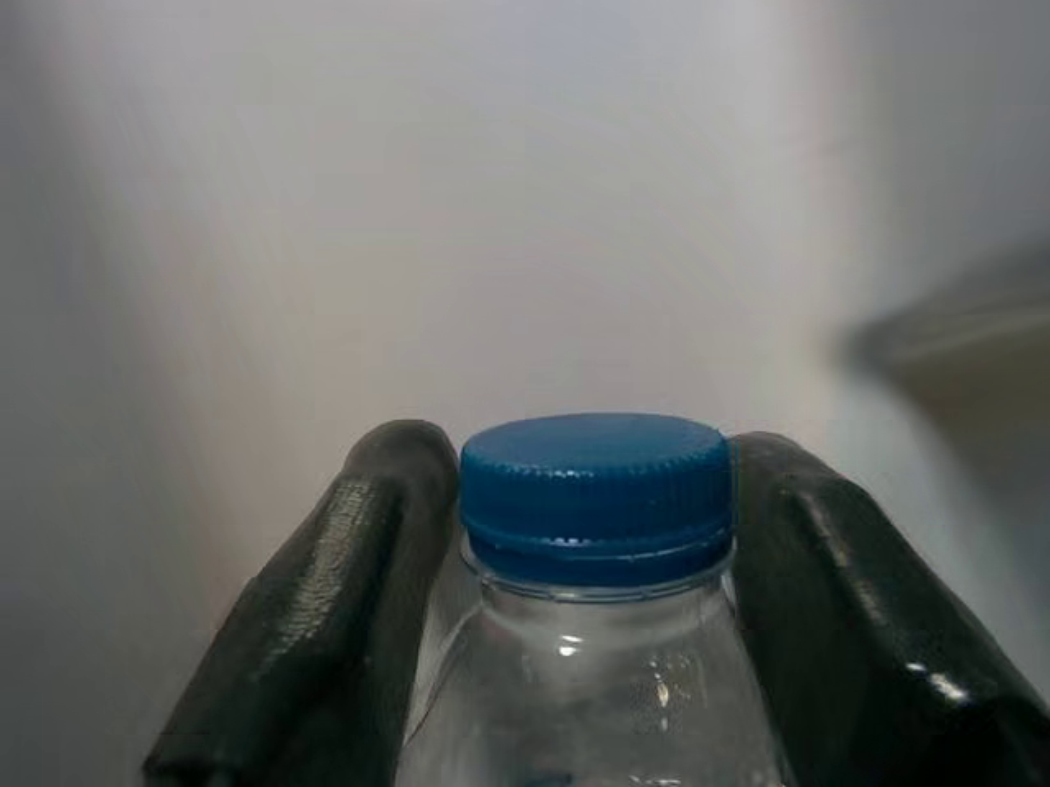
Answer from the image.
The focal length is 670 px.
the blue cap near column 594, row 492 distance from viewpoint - 2.7 in
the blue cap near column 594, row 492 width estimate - 1.2 in
